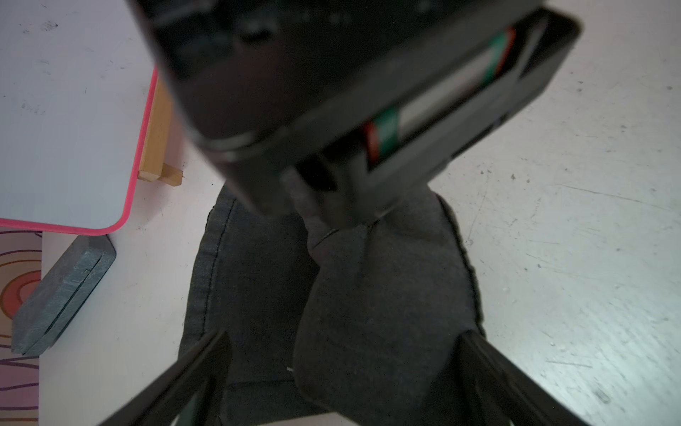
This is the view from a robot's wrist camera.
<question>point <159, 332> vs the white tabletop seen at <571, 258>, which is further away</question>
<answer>Point <159, 332> is further.</answer>
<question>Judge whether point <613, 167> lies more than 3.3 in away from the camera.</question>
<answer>Yep.</answer>
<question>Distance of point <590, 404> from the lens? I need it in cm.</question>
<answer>Roughly 13 cm from the viewpoint.</answer>
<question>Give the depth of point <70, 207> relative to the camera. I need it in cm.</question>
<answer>I'd say 22 cm.</answer>
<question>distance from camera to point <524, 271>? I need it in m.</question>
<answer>The camera is 0.16 m from point <524, 271>.</answer>
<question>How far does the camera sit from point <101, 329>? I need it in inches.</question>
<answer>It's 12 in away.</answer>
